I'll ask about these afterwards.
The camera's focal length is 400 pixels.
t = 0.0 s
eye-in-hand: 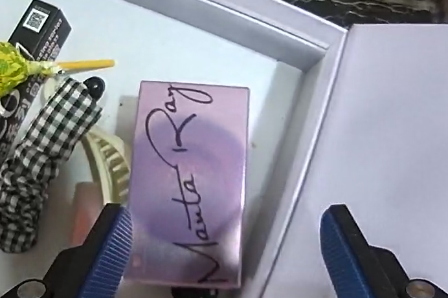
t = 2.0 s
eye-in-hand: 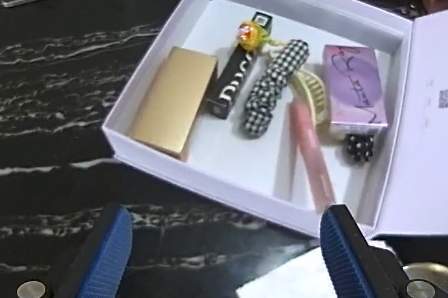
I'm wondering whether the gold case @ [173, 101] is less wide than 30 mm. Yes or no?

no

